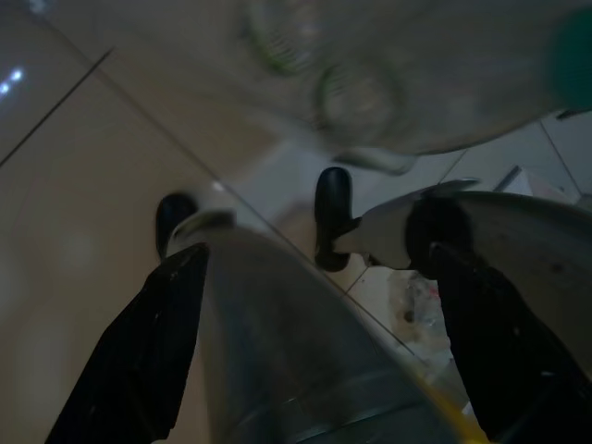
Depth estimate for the point at (199, 265), please. Roughly is fine. Tell me briefly.
Answer: Looks like 4 in.
Does the camera see the point at (537, 158) from a shorter distance than the point at (558, 371)?
Answer: no
Not the pixel distance, the real one: how far is the point at (155, 100) from the point at (558, 371)? Roughly is fine. Answer in a sentence.
Answer: It comes to 23 in.
Depth of the point at (155, 100) from the viewer? Roughly is fine. Tell me briefly.
Answer: Depth: 21 in.
What distance is the point at (376, 286) from the camera at? Roughly is fine. Answer in a sentence.
Answer: That's 28 in.
Quick one: depth of the point at (424, 283)? Roughly is fine. Tell me briefly.
Answer: Close to 29 in.
distance camera the point at (400, 288)
Roughly is fine. Answer in a sentence.
Answer: The point at (400, 288) sits about 29 in away.
Quick check: how far is the point at (400, 288) from the point at (424, 283)? Roughly is fine. Tell me briefly.
Answer: Around 2 in, point to point.
